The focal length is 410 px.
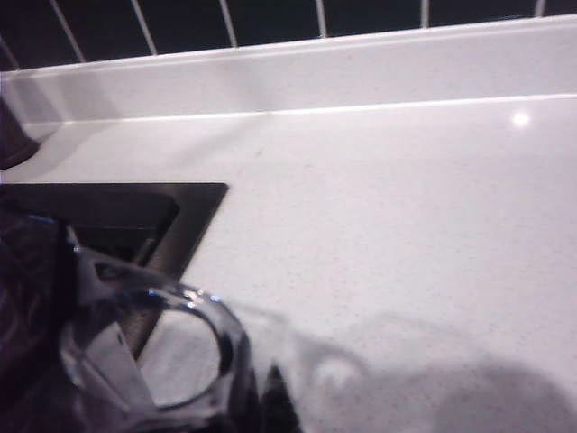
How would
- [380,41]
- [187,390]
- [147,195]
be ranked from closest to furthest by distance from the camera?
[187,390], [147,195], [380,41]

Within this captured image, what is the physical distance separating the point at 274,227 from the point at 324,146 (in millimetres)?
95

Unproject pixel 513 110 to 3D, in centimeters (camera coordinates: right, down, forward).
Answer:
(16.5, -7.9, 30.9)

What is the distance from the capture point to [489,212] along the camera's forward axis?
23.0 centimetres

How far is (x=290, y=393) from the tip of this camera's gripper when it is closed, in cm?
8.1

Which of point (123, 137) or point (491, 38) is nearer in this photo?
point (491, 38)

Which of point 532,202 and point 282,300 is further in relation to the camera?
point 532,202

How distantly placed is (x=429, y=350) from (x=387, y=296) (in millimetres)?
33

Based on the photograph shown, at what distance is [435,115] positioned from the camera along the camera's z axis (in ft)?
1.063

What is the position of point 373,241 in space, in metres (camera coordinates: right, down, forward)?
(0.045, 0.015, 0.228)

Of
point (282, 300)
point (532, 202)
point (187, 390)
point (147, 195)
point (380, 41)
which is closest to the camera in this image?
point (187, 390)

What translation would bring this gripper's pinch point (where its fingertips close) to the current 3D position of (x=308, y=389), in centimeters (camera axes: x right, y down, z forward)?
(1.5, 3.4, 7.2)

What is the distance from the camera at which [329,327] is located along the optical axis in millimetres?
190

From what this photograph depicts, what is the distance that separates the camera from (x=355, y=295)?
20.1 centimetres

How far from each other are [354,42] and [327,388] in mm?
256

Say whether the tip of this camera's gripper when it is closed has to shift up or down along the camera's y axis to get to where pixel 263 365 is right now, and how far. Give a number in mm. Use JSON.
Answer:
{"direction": "down", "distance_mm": 29}

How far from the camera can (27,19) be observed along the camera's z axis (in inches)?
14.59

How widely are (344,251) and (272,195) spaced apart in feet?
0.246

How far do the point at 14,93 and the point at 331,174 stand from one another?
35.0cm

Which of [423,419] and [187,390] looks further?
[187,390]

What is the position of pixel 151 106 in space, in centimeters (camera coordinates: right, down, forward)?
(-13.6, -10.4, 39.5)

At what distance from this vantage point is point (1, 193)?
1.056ft

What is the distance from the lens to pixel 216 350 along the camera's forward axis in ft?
0.621

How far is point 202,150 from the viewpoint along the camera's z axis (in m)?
0.343

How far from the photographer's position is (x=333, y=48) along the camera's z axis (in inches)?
12.77

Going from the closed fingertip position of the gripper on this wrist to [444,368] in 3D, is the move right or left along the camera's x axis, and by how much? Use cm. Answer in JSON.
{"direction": "right", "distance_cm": 7.0}

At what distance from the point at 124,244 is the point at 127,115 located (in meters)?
0.194
